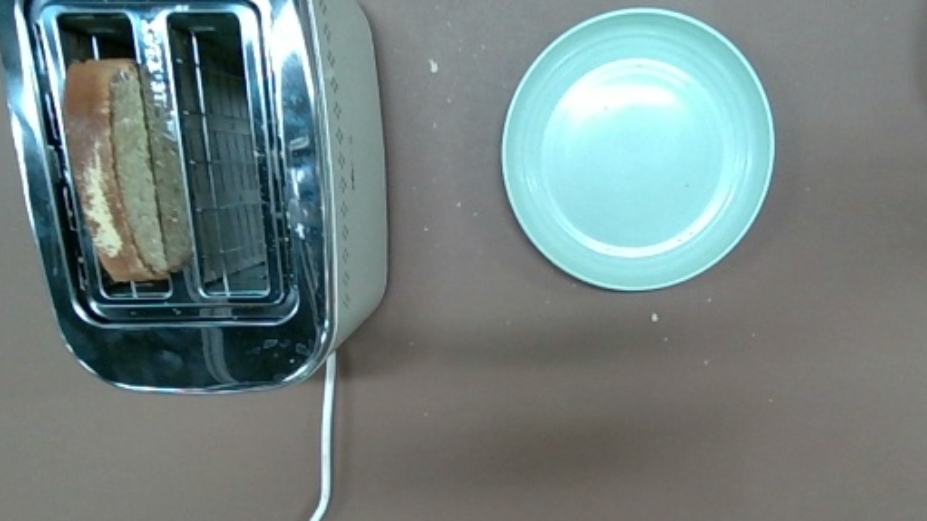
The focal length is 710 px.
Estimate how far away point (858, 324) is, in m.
0.57
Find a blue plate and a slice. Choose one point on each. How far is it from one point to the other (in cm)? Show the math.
Blue plate: at (641, 138), depth ≈ 52.2 cm
Slice: at (133, 200), depth ≈ 32.4 cm
Difference in the image plane ≈ 28.0 cm
Depth difference = 52.2 − 32.4 = 19.8 cm
Total distance = √(difference in the image plane² + depth difference²) = √(28.0² + 19.8²) = 34.3 cm
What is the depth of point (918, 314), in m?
0.57
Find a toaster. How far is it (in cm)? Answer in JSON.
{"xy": [253, 46], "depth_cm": 33.9}
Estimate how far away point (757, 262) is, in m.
0.56
